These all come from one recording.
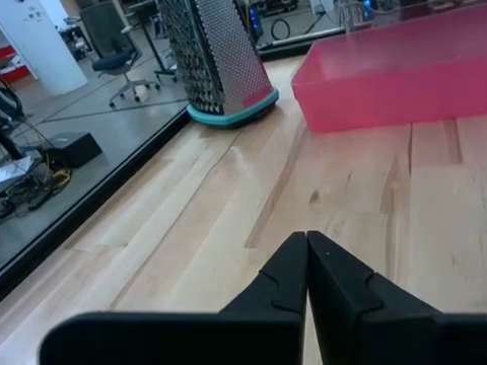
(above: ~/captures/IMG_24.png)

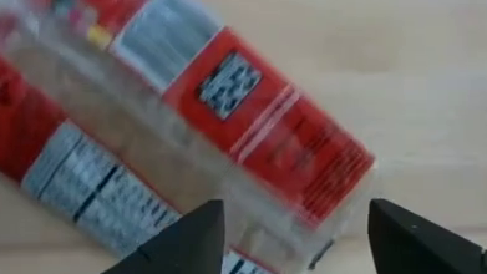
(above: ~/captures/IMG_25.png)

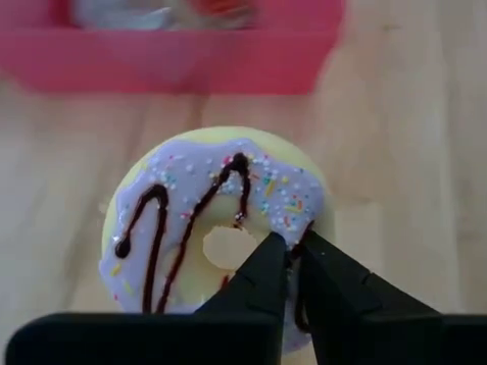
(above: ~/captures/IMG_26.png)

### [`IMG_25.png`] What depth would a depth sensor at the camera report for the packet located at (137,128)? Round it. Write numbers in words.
sixteen centimetres

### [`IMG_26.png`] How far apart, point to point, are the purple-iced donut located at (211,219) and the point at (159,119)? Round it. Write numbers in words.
sixteen centimetres

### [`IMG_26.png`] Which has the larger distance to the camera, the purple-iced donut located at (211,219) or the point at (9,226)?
the point at (9,226)

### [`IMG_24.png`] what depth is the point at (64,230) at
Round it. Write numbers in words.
forty centimetres

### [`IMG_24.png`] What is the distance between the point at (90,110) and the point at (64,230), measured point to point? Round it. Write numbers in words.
four hundred seventy-eight centimetres

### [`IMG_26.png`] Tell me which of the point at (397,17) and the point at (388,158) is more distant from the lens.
the point at (397,17)

